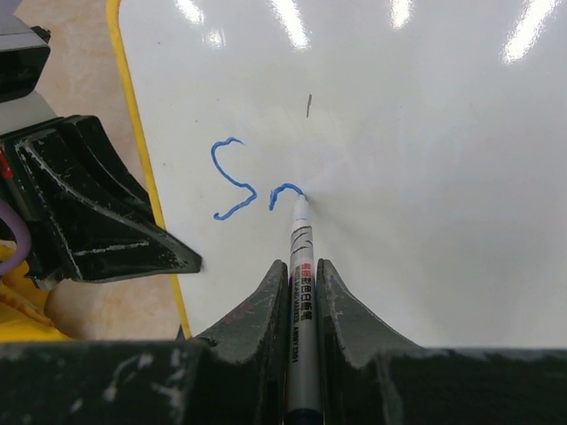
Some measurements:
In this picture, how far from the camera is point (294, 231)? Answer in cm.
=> 17.3 cm
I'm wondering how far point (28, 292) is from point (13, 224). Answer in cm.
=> 18.4 cm
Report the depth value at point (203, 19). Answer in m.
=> 0.182 m
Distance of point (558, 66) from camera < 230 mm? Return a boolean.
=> true
